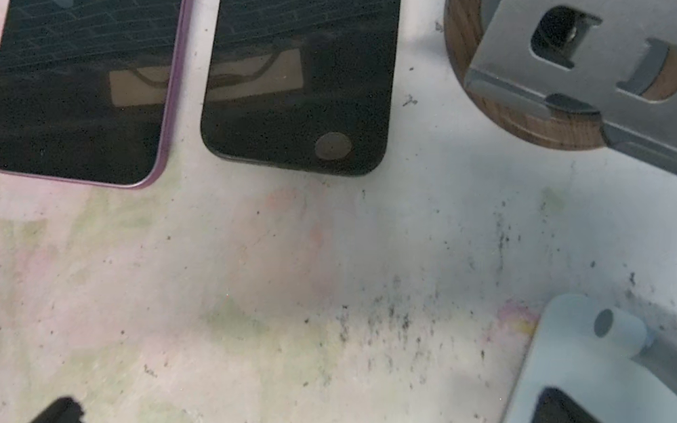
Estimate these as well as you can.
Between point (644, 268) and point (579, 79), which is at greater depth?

point (644, 268)

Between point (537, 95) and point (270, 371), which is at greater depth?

point (270, 371)

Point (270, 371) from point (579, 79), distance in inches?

5.4 inches

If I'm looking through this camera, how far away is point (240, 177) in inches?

6.9 inches

